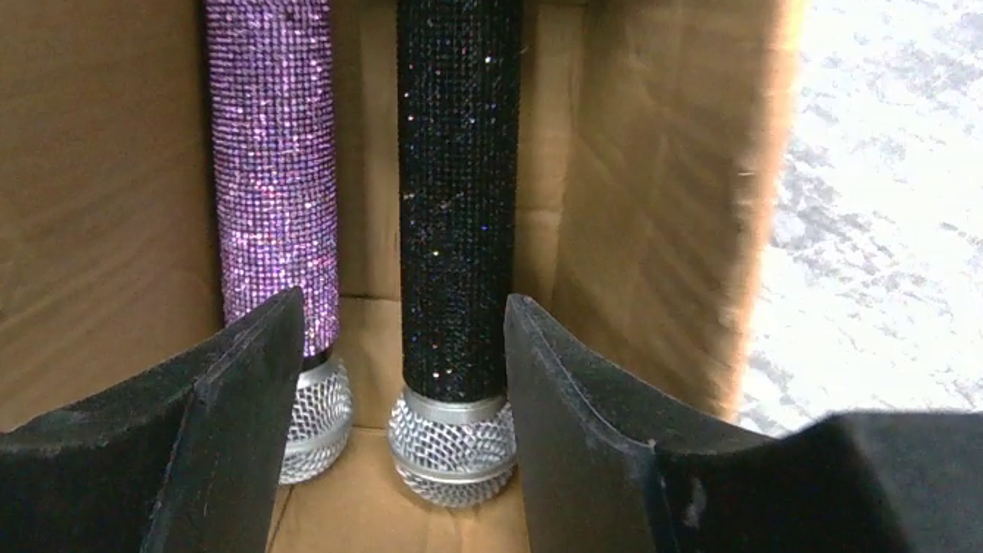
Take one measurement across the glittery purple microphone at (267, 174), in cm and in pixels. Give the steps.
True size ~ 3.8 cm
Opposite edges: (216, 178), (334, 170)
Size in the image = sqrt((334 - 216)**2 + (178 - 170)**2) = 118 px
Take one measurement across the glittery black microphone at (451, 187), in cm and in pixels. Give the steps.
True size ~ 3.5 cm
Opposite edges: (400, 187), (513, 188)
Size in the image = sqrt((513 - 400)**2 + (188 - 187)**2) = 113 px
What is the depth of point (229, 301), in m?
0.218
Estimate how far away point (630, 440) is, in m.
0.062
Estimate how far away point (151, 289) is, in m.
0.189
